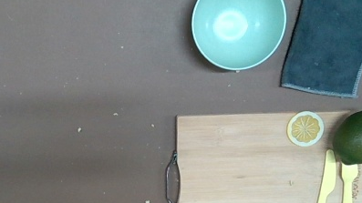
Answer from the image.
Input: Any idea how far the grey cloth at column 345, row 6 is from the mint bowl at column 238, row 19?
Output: 16.4 centimeters
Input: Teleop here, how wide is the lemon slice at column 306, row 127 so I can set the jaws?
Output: 5.9 centimeters
